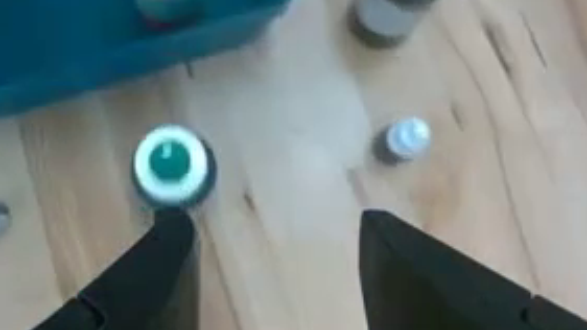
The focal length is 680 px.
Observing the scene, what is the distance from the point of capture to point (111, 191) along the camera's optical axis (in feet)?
1.11

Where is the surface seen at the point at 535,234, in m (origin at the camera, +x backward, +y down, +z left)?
(-0.362, 0.035, -0.121)

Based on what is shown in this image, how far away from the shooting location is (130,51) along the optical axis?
11.17 inches

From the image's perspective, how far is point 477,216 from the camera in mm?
360

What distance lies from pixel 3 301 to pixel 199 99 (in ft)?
0.46

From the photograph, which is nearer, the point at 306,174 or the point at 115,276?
the point at 115,276

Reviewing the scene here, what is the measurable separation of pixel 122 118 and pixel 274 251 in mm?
104

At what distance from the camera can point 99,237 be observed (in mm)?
333

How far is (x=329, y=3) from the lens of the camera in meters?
0.37

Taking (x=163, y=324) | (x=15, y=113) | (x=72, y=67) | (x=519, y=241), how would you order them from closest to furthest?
(x=163, y=324) < (x=72, y=67) < (x=15, y=113) < (x=519, y=241)

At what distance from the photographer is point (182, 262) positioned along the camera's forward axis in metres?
0.09

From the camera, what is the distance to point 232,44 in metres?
0.34

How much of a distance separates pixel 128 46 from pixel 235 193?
10.0 cm

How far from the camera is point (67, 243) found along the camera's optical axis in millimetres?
331

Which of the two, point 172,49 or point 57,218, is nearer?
point 172,49

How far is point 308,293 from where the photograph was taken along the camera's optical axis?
34.3 cm

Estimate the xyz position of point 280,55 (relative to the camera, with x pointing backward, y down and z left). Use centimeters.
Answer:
(-35.9, -5.9, 0.8)

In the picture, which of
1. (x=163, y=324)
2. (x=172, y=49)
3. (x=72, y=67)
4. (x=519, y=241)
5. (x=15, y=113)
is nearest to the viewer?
(x=163, y=324)

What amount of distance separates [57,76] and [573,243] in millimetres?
268

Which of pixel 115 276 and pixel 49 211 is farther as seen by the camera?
pixel 49 211

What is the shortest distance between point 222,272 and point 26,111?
12.9 cm

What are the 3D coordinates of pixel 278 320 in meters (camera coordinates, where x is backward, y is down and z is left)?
(-0.340, 0.076, 0.009)

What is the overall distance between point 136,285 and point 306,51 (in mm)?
295
